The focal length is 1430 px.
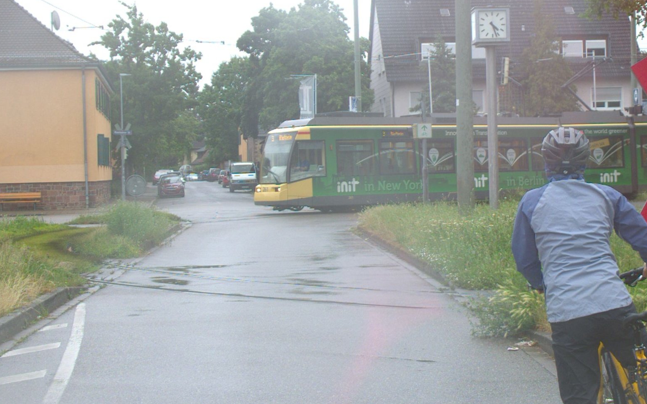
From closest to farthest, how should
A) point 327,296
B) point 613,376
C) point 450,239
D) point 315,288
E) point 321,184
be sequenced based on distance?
point 613,376, point 327,296, point 315,288, point 450,239, point 321,184

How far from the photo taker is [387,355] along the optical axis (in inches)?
441

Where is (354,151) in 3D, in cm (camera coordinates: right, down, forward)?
(107, -171, 4897)

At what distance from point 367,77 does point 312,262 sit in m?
47.3

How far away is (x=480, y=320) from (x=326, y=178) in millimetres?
36513

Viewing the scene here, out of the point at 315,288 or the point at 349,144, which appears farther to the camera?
the point at 349,144

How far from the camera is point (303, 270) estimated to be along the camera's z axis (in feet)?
68.6

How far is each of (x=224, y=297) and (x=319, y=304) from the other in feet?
5.27

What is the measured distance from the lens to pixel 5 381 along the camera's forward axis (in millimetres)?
9897

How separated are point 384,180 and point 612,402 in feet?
142

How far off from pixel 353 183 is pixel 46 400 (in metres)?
40.0

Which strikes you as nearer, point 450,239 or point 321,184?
point 450,239

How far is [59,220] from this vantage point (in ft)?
125

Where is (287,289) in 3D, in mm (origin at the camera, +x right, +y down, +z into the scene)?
(-442, 1067, 17703)

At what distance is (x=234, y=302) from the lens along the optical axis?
15.9 metres

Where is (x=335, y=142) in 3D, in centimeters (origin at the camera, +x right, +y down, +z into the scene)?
(41, -202, 4896)

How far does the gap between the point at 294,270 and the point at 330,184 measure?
28.0 meters

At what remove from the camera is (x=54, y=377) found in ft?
34.4

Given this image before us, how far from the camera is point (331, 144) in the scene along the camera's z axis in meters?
49.0

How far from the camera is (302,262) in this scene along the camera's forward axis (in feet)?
75.3

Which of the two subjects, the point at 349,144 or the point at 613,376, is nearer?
the point at 613,376

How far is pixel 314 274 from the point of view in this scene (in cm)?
1962

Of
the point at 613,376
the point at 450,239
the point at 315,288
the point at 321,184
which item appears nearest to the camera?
the point at 613,376
